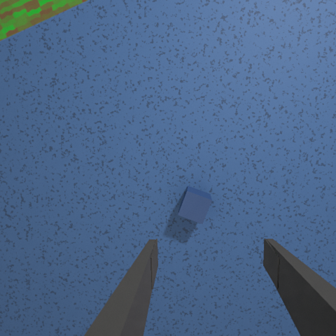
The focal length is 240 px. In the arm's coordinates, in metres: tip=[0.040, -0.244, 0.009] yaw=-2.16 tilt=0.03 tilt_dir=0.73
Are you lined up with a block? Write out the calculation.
Block: at (194, 204)
Spot straight below the gripper: (204, 211)
Offset right in the picture ~ -0.008 m
Offset up in the picture ~ 0.005 m
Picture right, in the arm's axes = (cos(yaw), sin(yaw)) = (cos(-2.16), sin(-2.16)) = (-0.556, -0.831)
Picture up, in the arm's axes = (-sin(yaw), cos(yaw)) = (0.831, -0.556)
Move = offset right * picture right + offset up * picture up = -0.008 * (-0.556, -0.831) + 0.005 * (0.831, -0.556) = (0.009, 0.004) m
Target = tip + move = (0.040, -0.244) + (0.009, 0.004) = (0.049, -0.240) m
Length of the move = sqrt(0.009**2 + 0.004**2) = 0.010 m
Lined up (within 0.02 m)? 0.010 < 0.02, so yes
